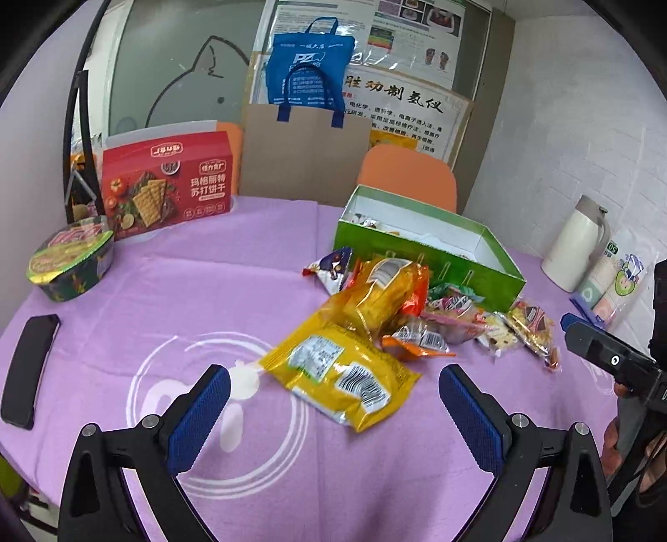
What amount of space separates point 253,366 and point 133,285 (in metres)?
0.190

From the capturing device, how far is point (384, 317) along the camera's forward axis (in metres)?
0.225

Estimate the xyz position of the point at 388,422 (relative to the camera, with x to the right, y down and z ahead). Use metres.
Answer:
(0.043, 0.103, 0.185)

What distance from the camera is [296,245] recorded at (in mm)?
369

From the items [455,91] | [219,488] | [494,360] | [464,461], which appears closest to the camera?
[219,488]

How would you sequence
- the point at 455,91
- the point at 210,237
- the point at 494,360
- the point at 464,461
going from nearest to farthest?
the point at 464,461
the point at 494,360
the point at 210,237
the point at 455,91

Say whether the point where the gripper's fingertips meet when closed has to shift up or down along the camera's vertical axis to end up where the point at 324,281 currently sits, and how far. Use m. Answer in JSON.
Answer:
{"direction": "up", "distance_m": 0.048}

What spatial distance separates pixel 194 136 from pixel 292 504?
49.2 cm

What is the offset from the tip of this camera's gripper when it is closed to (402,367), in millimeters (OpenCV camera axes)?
(58, 30, 81)

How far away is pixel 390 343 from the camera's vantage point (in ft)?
0.674

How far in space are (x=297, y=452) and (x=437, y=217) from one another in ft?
1.531

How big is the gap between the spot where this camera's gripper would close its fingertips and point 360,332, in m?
0.087

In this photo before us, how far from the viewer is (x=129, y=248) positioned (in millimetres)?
290

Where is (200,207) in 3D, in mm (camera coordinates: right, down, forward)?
(-231, -147, 379)

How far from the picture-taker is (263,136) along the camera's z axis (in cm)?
69.8

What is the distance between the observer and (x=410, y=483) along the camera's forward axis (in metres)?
0.145

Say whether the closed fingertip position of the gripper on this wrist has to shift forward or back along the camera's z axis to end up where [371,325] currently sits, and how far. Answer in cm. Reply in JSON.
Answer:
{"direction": "forward", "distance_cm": 8.5}

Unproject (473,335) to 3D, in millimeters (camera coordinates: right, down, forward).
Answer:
(141, 43, 234)

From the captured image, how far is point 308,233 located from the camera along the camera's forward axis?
0.404 m

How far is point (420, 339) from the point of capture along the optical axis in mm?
210

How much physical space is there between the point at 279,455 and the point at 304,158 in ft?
2.722

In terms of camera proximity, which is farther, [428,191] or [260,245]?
[428,191]

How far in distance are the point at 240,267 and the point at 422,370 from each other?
240 mm

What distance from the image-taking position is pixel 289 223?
0.423 m

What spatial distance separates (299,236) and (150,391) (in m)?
0.304

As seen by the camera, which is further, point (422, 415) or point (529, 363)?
point (529, 363)

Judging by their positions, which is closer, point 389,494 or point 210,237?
point 389,494
